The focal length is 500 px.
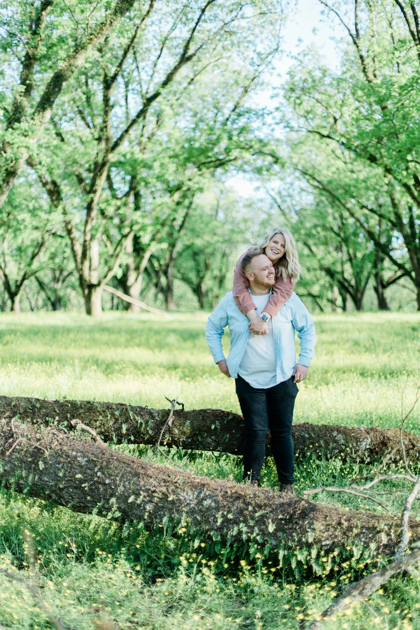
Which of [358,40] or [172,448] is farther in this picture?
[358,40]

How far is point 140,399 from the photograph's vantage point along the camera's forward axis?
7.17m

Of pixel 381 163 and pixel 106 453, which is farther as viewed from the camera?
pixel 381 163

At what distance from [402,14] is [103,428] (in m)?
15.7

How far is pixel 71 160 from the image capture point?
17.4m

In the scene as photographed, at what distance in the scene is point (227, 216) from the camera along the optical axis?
1652 inches

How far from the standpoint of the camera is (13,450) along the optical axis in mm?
3990

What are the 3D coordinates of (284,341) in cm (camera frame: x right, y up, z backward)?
(64, -23, -427)

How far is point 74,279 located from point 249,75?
32.7 meters

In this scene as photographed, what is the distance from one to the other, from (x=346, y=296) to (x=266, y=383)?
3768cm

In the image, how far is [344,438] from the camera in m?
5.12

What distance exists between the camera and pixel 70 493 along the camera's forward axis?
378 cm

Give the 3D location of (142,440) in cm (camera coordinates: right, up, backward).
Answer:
(-69, -127, -503)

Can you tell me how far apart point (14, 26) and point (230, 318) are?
1090 centimetres

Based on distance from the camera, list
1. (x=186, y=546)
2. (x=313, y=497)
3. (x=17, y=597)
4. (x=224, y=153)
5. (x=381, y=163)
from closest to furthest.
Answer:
(x=17, y=597) → (x=186, y=546) → (x=313, y=497) → (x=381, y=163) → (x=224, y=153)

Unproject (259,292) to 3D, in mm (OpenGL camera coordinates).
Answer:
(439, 196, -4418)

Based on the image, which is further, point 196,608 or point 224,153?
point 224,153

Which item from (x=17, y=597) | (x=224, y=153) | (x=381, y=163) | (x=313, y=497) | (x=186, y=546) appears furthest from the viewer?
(x=224, y=153)

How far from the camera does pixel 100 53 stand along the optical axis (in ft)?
47.2

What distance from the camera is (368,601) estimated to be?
317 cm

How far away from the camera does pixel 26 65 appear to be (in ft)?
36.7

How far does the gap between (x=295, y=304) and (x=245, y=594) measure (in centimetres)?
232

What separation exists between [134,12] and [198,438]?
546 inches
